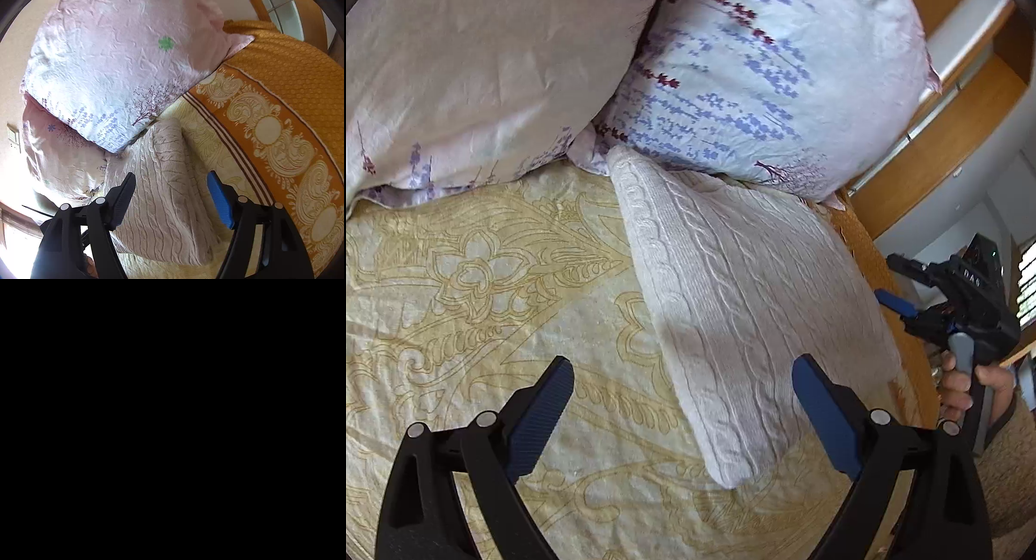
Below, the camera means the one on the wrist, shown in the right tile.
Prompt: For this image, determine the depth of the point at (555, 450). In centimeters, please. Return JSON.
Response: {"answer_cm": 11.8}

Prompt: For this image, determine the depth of the yellow patterned bedspread at pixel (466, 304). In centimeters, please. Return JSON.
Response: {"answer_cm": 12.9}

Prompt: For this image, determine the depth of the point at (605, 426). In centimeters, please. Return JSON.
Response: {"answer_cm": 13.9}

Prompt: For this image, determine the depth of the point at (568, 220). In centimeters, please. Return JSON.
Response: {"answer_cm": 19.6}

